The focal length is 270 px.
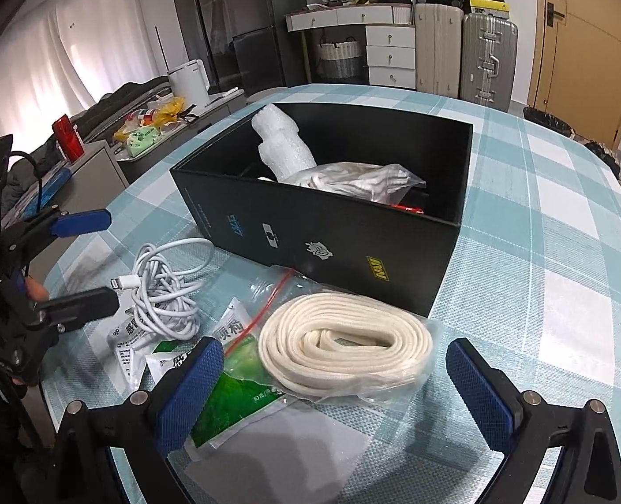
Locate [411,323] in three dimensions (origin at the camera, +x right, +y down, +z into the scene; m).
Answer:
(0.049, 0.035, 0.123)

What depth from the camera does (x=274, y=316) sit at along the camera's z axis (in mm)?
141

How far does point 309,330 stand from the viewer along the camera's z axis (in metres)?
0.132

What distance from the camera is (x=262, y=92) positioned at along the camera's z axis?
1583 mm

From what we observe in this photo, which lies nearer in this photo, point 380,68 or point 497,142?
point 497,142

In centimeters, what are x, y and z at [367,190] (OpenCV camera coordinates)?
(2.7, -2.9, 12.4)

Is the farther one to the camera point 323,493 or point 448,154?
point 448,154

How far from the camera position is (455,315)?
5.49 inches

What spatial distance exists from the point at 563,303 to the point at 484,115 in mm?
362

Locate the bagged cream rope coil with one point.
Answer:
(345, 348)

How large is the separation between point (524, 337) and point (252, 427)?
0.164 meters

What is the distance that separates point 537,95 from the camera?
1282 mm

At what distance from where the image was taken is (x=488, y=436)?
57 mm

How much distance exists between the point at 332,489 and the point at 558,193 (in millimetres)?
333

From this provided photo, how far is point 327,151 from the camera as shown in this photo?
23.2 centimetres

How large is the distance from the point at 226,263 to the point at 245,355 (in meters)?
0.086

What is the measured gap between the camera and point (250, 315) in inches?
6.03

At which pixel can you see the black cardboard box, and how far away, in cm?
[323,242], 13.5 cm

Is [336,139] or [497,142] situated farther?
[497,142]
